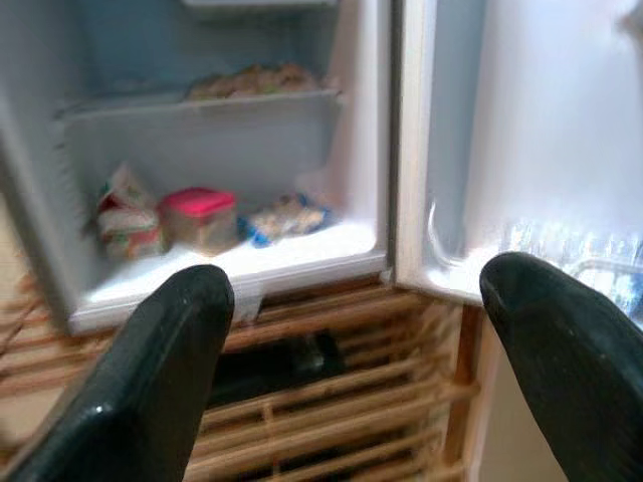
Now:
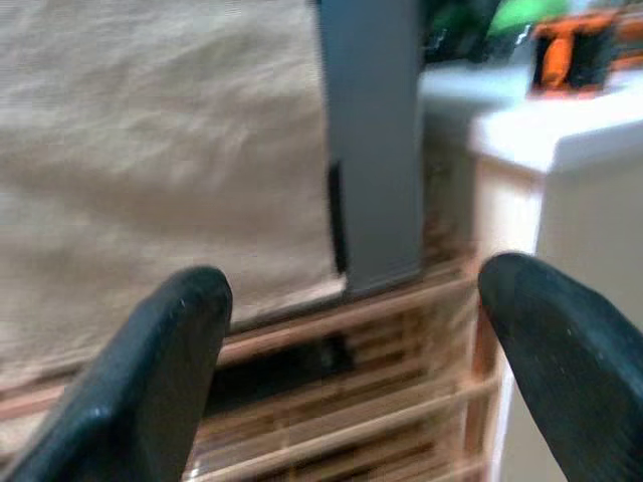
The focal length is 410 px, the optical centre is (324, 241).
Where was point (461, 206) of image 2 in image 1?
hidden
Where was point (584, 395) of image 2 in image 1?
on the gripper
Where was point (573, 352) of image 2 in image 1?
on the gripper
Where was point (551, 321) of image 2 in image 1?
on the gripper
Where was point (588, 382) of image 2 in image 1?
on the gripper
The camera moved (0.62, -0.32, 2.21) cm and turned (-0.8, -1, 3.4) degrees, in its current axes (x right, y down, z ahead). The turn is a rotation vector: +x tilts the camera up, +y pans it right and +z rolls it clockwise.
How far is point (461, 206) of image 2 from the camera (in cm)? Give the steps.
Match in image 1: hidden, so can't triangulate
Depth by eye ~ 52.0 cm
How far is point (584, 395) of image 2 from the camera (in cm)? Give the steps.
Match in image 1: it moves with the camera, so can't triangulate
Depth by eye ~ 6.6 cm
